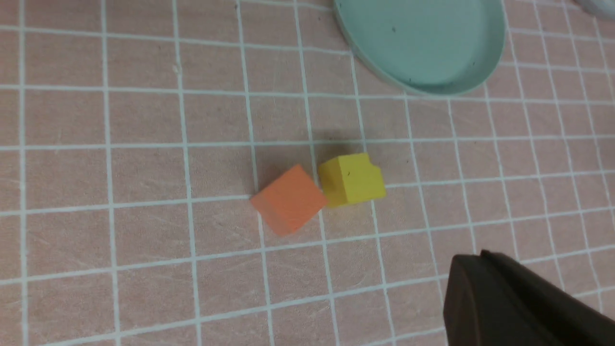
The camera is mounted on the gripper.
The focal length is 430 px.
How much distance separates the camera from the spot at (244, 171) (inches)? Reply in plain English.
The spot at (244, 171) sits about 12.6 in away.

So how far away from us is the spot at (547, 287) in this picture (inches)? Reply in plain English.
Approximately 3.8 in.

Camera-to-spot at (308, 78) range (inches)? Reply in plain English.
Maybe 14.0 in.

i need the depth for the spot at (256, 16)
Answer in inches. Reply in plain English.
13.8 in.

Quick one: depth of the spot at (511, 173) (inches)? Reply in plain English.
I'd estimate 16.5 in.

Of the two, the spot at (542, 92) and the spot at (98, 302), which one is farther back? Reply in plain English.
It would be the spot at (542, 92).

